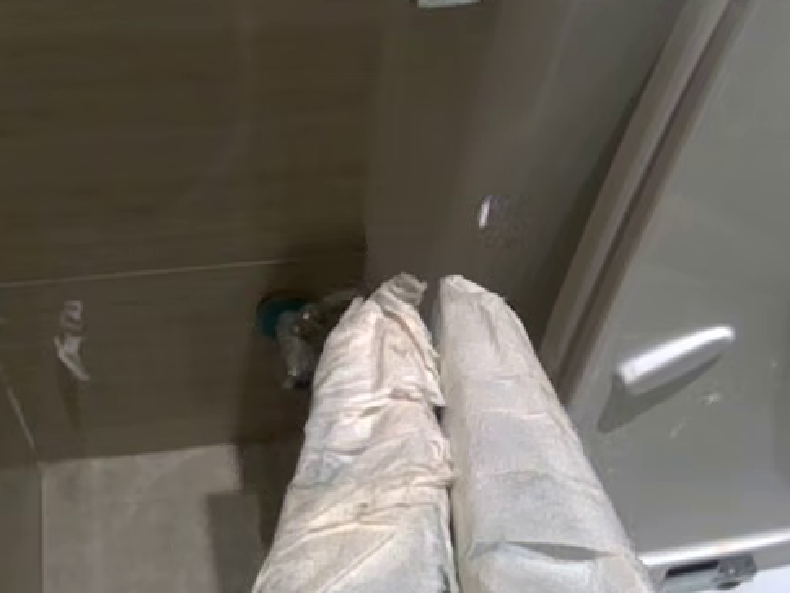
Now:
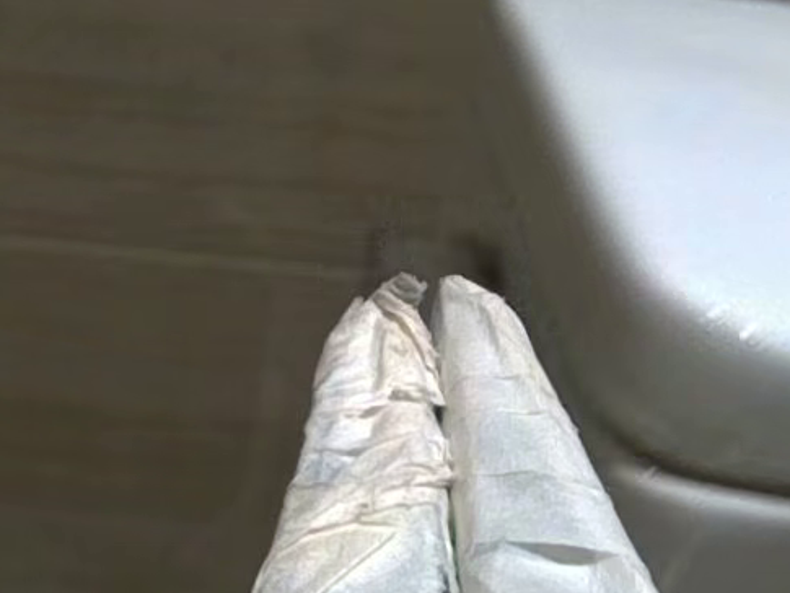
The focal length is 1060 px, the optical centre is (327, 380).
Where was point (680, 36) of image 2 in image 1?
out of view
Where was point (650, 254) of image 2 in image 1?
out of view
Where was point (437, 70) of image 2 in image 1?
out of view
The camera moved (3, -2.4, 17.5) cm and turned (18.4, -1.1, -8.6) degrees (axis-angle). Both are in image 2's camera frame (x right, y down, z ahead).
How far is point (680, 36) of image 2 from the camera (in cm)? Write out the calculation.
In image 1: out of view, so can't triangulate
Depth ≈ 29.3 cm
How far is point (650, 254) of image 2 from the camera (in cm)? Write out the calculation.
In image 1: out of view, so can't triangulate
Depth ≈ 19.4 cm
